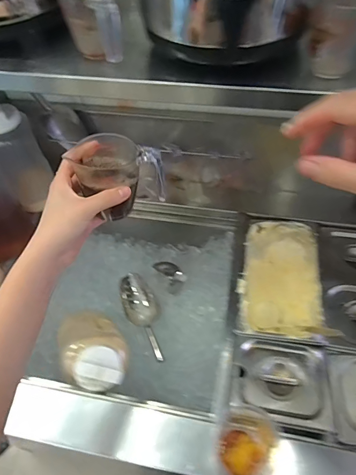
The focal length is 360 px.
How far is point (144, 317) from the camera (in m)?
0.924
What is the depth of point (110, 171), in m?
0.403
